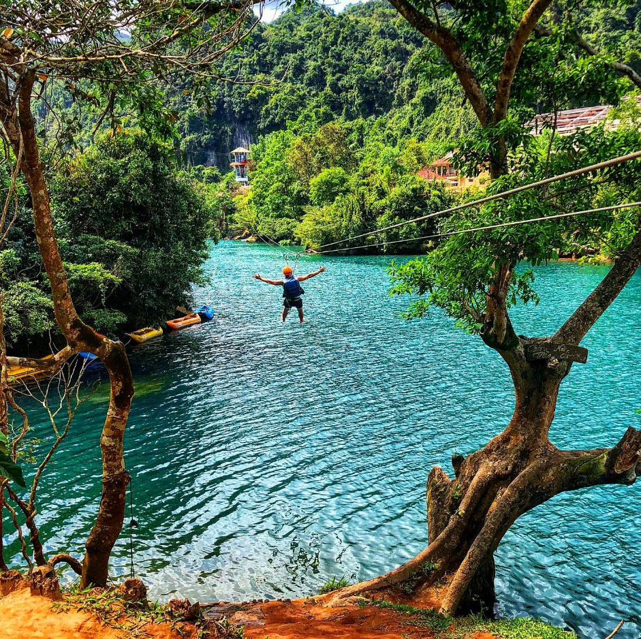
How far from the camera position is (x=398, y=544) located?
10555 millimetres

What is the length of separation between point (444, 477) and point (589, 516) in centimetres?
441

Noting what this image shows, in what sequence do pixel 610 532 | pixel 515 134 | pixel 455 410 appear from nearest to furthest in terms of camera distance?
pixel 515 134 → pixel 610 532 → pixel 455 410

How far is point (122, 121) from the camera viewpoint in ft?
26.5

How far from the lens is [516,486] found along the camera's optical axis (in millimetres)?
7773

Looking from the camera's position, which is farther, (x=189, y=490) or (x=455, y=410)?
(x=455, y=410)

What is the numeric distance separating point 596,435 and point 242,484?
391 inches

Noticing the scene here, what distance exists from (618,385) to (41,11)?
19.6 meters

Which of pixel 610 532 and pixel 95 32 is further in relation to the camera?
pixel 610 532

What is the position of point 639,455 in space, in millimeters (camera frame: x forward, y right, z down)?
(6977, 4260, 1816)

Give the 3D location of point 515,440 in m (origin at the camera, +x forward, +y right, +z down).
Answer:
(8.35, 3.12, 1.93)

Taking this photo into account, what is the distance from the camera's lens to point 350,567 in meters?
9.94

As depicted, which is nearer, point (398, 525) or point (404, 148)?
point (398, 525)

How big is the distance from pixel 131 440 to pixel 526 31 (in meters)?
14.4

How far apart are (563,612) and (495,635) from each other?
2.89 m

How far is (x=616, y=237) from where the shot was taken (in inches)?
340

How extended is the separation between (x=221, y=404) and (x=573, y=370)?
1368 cm

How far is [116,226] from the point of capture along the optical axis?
23.2m

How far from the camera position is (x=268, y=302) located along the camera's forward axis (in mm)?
36312

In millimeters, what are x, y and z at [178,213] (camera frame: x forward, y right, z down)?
(25141, -6823, -5101)

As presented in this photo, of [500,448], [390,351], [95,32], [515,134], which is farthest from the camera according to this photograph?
[390,351]

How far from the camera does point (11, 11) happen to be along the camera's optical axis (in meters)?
5.27

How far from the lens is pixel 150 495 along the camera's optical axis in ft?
41.5
